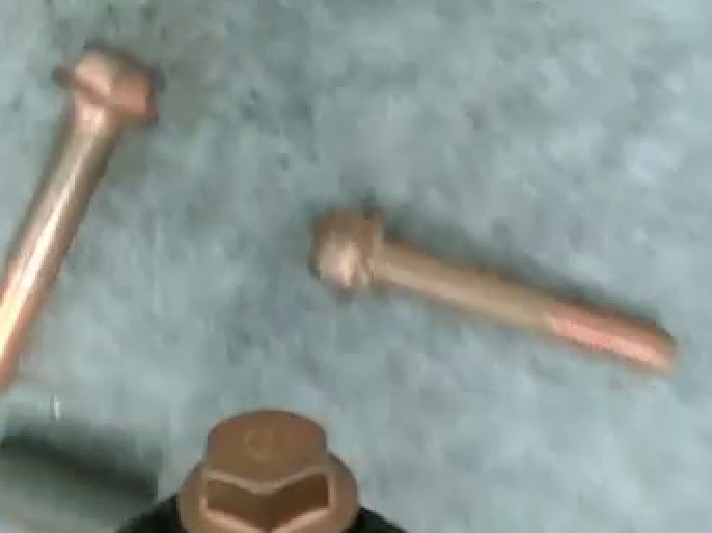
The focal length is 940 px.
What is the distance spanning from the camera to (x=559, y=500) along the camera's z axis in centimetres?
20.3

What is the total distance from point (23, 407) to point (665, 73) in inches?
5.73

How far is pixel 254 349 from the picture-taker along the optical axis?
0.636 ft

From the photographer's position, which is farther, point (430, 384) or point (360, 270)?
point (430, 384)

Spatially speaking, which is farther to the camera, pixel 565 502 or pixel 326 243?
pixel 565 502

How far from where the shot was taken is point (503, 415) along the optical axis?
0.20 m

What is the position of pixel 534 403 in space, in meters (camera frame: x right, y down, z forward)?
(0.038, 0.029, 0.199)

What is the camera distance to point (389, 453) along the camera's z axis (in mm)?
200

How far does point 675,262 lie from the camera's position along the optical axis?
19.4 centimetres

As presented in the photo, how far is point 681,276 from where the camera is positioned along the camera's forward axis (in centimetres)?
19.4

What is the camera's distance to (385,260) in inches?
7.04

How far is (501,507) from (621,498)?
0.03 metres

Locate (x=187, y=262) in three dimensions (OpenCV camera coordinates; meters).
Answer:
(-0.034, -0.001, 0.190)

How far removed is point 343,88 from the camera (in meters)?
0.18

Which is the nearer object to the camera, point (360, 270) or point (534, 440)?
point (360, 270)

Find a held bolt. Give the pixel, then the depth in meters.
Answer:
(264, 498), 0.111 meters

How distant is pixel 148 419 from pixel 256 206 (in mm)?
52

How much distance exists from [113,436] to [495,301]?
0.280 ft
